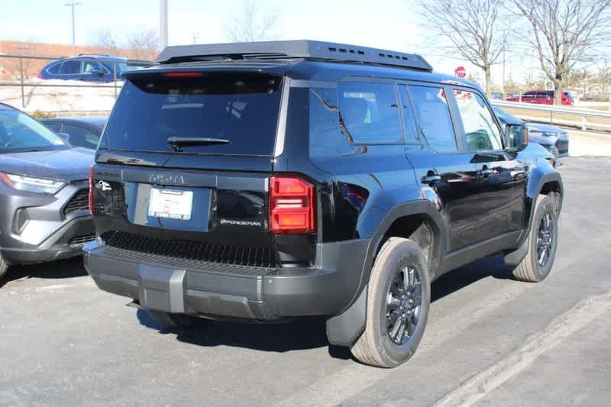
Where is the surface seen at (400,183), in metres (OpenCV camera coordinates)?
(0.59, -0.12, 4.46)

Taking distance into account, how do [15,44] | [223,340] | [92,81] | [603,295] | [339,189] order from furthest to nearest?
[15,44] > [92,81] > [603,295] > [223,340] > [339,189]

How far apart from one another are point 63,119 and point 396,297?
670cm

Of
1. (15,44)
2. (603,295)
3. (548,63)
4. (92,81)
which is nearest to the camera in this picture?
(603,295)

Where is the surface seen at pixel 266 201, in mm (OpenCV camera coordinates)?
(-203, -12, 3779)

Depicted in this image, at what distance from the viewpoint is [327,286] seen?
3.88 meters

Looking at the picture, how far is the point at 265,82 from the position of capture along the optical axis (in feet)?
13.1

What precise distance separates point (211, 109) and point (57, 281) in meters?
3.44

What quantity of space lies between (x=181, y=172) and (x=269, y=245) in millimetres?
680

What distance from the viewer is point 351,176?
4059mm

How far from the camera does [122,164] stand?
4379mm

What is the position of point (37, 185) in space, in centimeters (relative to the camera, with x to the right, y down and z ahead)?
(-236, -15, 634)

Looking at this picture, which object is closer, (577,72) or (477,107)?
(477,107)

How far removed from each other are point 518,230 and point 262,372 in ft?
9.44

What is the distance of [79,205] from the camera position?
6.42 meters

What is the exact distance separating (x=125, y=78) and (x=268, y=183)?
1.45 metres

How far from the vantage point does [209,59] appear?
15.1 ft

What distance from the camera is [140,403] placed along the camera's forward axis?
399 cm

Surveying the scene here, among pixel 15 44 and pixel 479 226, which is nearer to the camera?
pixel 479 226

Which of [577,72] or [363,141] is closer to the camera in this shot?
[363,141]

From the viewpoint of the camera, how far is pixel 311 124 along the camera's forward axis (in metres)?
3.93

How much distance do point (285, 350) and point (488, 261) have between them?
3556 millimetres

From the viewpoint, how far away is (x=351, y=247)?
13.1 feet
